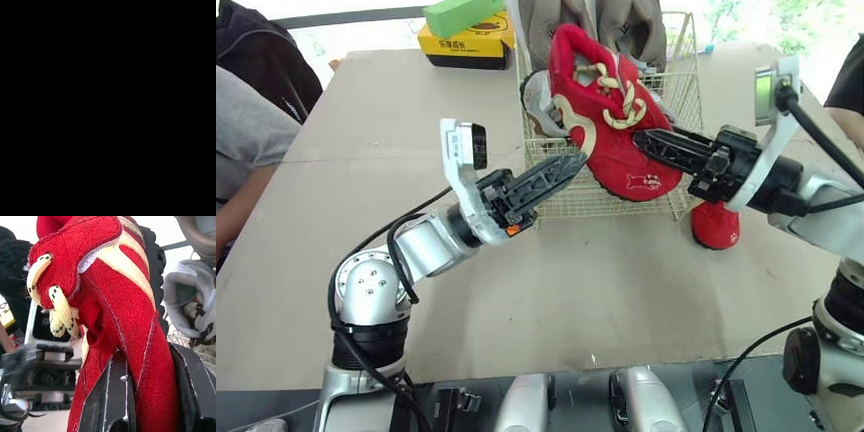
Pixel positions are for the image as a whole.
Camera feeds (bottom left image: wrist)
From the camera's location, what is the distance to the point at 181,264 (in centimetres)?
19.4

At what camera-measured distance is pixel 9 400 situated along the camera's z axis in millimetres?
285

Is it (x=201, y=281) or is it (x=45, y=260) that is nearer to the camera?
(x=45, y=260)

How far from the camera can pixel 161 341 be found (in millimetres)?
74

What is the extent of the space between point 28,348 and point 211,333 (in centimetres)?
17.4

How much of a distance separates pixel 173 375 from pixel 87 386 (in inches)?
1.81

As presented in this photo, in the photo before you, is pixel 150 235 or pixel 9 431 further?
pixel 9 431

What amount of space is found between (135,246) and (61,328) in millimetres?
56

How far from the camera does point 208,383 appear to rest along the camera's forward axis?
0.061m

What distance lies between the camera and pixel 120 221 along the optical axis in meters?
0.113

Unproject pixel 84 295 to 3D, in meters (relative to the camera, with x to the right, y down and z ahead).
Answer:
(-0.010, -0.013, 0.098)

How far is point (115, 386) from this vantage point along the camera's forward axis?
6.2cm

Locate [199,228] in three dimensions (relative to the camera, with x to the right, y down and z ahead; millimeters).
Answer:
(88, -93, 200)

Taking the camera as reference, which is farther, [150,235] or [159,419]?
[150,235]

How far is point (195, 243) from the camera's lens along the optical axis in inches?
8.32

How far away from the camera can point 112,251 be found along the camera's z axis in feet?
0.312

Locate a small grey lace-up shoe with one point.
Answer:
[196, 297]
